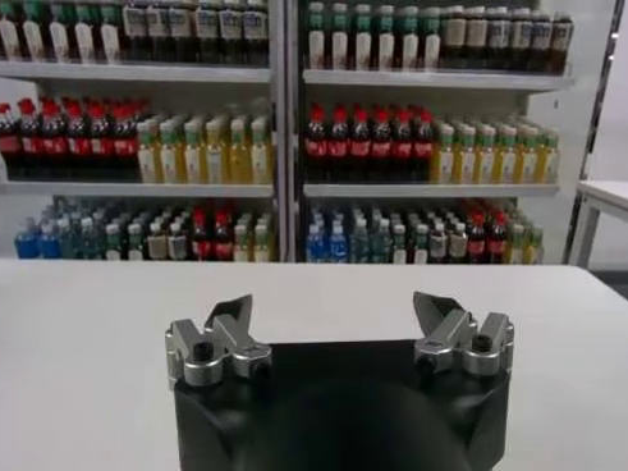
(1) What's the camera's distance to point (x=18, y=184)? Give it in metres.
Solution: 1.42 m.
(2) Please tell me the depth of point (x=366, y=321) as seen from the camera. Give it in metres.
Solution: 0.49 m.
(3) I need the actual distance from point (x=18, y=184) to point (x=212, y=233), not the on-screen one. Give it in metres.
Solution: 0.62 m.
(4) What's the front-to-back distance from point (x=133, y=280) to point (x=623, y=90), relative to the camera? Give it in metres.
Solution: 1.32 m.
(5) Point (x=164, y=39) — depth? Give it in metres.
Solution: 1.34 m.
